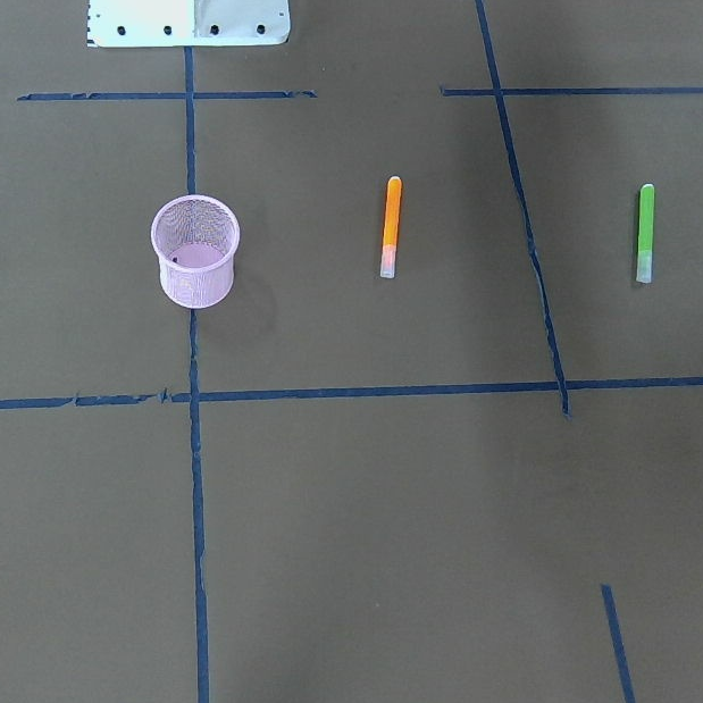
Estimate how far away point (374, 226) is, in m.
0.927
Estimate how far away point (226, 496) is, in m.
0.791
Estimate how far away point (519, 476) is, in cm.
81.5
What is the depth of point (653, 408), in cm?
85.2
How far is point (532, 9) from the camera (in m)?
1.078
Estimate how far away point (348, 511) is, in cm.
79.2
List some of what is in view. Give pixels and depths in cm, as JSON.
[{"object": "orange highlighter pen", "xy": [392, 227], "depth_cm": 92.0}]
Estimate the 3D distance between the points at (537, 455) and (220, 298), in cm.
37.7
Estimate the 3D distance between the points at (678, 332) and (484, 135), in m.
0.327
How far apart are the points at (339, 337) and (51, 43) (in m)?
0.538
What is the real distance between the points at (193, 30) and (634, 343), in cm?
65.3
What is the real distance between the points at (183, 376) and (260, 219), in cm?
21.3
